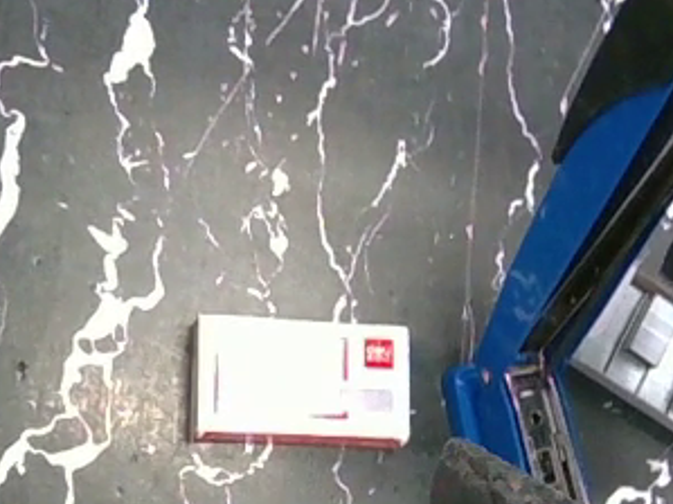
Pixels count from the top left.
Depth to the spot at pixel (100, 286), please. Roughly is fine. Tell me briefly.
Roughly 31 cm.

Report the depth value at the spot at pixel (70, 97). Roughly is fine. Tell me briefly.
Somewhere near 33 cm.

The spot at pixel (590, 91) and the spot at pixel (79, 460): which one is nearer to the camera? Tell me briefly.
Closer: the spot at pixel (590, 91)

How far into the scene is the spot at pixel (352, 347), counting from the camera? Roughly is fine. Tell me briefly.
Its depth is about 31 cm.

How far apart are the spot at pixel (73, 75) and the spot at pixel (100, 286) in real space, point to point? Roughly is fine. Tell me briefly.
I'd say 7 cm.

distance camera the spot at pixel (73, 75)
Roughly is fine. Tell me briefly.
Approximately 33 cm.

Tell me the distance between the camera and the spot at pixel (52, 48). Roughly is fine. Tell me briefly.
Roughly 33 cm.

